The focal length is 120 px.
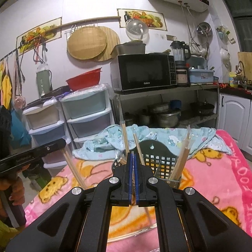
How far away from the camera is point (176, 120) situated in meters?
0.977

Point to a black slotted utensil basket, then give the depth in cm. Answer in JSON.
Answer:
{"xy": [158, 157], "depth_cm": 30.6}

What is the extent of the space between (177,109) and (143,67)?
0.507 meters

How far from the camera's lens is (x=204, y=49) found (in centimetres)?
98.8

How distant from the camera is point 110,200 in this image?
6.2cm

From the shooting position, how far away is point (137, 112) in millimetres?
1223

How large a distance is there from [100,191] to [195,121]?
1235 millimetres

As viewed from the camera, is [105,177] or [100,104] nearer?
[105,177]

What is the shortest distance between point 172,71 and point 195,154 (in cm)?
69.3

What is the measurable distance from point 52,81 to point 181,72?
1181 mm

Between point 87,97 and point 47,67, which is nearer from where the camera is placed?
point 87,97

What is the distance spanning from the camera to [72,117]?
31.77 inches

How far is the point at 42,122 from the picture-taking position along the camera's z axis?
742 mm

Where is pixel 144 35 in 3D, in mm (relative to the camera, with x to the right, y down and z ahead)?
(173, -948, 966)

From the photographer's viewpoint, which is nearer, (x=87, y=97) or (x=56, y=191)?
(x=56, y=191)

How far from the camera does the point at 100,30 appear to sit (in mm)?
857

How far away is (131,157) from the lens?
0.114 meters

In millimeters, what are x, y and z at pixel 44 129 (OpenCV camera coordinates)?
(-609, 26, 732)
